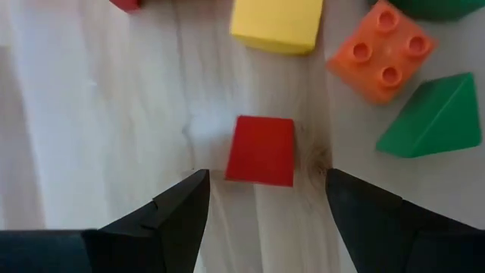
1. If the orange brick at pixel (376, 61) were pulled directly toward the yellow cube at pixel (275, 23), would it move to the left or right in the image?
Left.
2. Is the x-value of the orange brick at pixel (376, 61) larger than that of the yellow cube at pixel (275, 23) in the image?
Yes.
